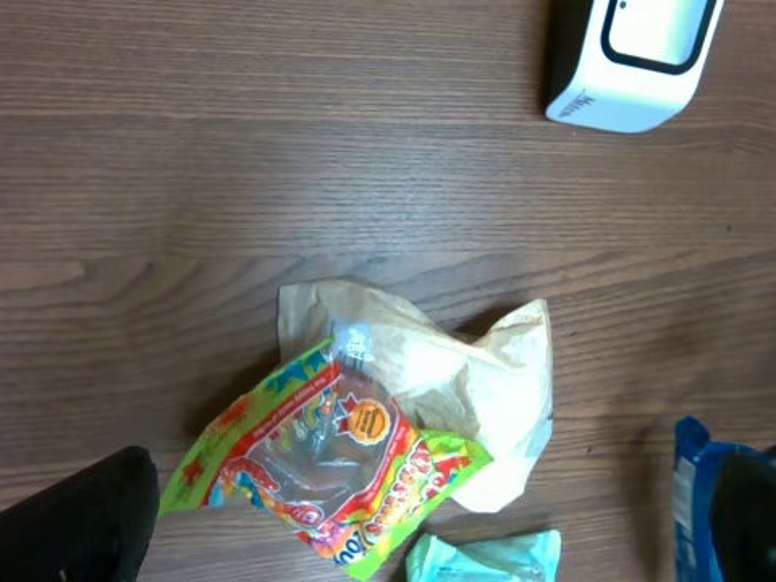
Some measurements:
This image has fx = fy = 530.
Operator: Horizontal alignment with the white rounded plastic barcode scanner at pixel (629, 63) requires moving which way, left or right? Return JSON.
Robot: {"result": "right"}
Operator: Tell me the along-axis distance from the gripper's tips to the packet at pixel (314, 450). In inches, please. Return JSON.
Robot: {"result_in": 6.0}
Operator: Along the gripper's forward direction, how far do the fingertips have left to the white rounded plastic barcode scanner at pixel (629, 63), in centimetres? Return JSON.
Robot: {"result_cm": 29.0}
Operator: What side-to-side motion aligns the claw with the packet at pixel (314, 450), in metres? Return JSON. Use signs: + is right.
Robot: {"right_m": -0.062}
